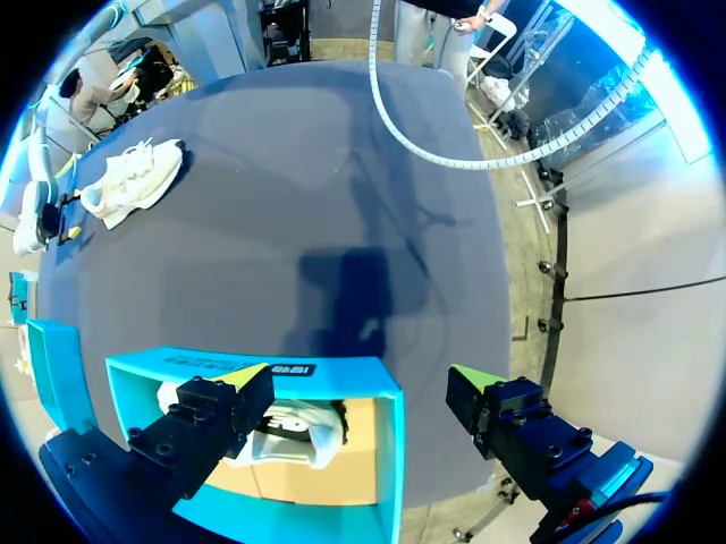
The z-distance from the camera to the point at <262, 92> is thirty-eight centimetres.
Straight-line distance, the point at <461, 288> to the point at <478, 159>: twenty-six centimetres.
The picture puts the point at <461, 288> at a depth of thirty-five centimetres.
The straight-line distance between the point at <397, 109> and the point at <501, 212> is one hundred fifteen centimetres.
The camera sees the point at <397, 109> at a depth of thirty-nine centimetres.
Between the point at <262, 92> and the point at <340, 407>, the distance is sixty-two centimetres.
